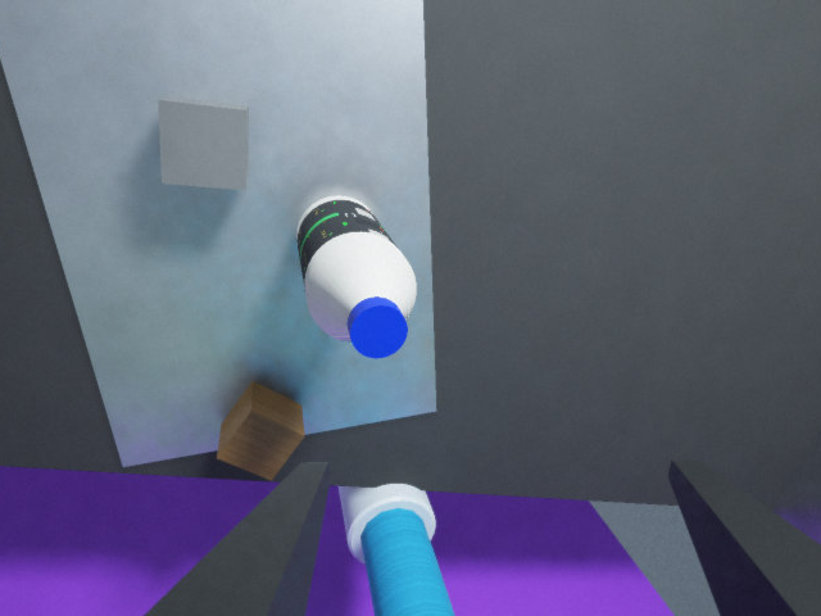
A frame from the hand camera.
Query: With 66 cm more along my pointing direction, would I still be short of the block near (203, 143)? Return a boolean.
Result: false
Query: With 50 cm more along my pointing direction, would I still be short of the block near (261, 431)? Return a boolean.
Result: false
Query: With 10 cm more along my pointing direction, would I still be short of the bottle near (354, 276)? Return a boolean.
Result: true
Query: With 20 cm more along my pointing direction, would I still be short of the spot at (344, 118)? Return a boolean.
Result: true
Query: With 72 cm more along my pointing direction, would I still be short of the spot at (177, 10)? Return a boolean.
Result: false
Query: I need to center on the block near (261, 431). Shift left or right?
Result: left
